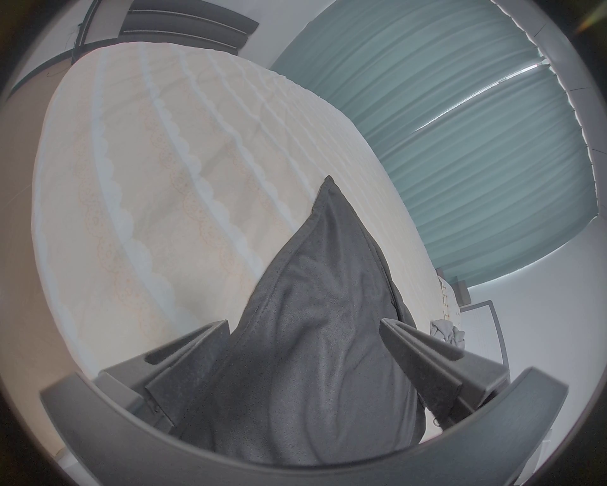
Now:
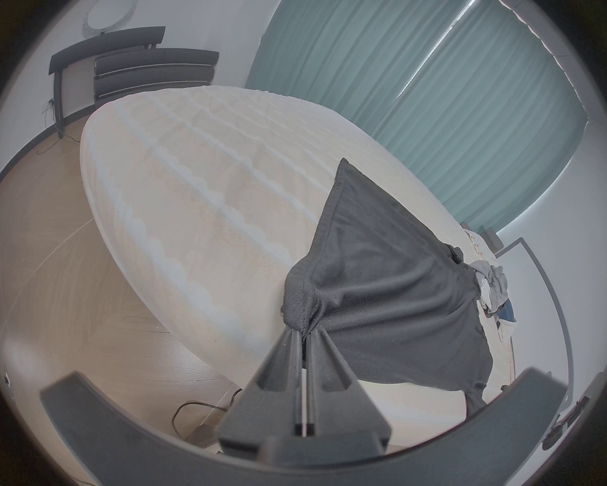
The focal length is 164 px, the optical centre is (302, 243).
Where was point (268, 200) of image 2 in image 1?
[200, 232]
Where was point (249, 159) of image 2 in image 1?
[202, 161]
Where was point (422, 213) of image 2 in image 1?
[402, 260]
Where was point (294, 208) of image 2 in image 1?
[234, 249]
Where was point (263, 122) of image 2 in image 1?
[256, 110]
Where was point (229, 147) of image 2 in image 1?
[184, 137]
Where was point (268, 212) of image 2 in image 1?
[192, 252]
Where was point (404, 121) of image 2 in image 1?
[416, 154]
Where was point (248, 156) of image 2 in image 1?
[203, 155]
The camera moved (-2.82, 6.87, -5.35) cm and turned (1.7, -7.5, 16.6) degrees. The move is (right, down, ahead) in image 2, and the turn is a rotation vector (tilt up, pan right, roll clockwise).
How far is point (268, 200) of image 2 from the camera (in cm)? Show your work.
In image 1: (200, 232)
Lens distortion: too large to triangulate
Depth by eye ≈ 19.0 cm
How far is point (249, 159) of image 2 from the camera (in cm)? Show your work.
In image 1: (202, 161)
Lens distortion: too large to triangulate
Depth by eye ≈ 21.3 cm
